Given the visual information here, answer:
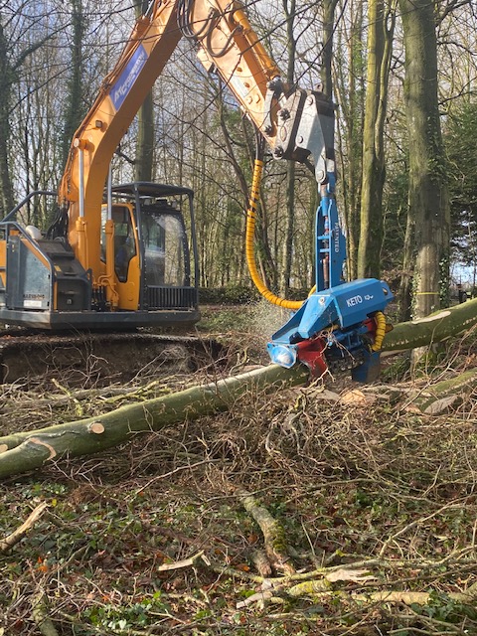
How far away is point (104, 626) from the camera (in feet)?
9.14

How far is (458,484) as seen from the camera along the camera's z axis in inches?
169

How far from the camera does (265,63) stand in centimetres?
606

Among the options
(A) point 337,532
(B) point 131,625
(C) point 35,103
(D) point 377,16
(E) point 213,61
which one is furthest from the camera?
(C) point 35,103

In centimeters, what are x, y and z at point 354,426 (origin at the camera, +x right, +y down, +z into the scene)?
(84, 79, 440)

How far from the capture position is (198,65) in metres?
13.9

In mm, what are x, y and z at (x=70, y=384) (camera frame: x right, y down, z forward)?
(-2133, 837, 7715)

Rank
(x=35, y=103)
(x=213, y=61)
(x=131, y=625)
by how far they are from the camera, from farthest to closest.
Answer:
(x=35, y=103) > (x=213, y=61) > (x=131, y=625)

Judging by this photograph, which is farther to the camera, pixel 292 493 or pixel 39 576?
pixel 292 493

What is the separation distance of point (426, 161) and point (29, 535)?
6099 millimetres

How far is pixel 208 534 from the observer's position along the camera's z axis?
3602 millimetres

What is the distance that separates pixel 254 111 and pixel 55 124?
16572 millimetres

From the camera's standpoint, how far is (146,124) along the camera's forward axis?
43.6 feet

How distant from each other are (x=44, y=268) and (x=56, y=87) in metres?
17.3

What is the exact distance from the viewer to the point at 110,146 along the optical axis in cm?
817

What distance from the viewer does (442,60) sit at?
14.3 metres

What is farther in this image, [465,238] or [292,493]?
[465,238]

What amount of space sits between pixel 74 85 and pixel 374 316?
609 inches

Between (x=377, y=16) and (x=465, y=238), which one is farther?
(x=465, y=238)

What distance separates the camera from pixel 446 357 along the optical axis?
648 centimetres

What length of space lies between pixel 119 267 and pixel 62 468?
4.59m

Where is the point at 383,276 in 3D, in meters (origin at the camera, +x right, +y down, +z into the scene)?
(2.68, -0.76, 11.27)

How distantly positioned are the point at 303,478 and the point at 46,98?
904 inches
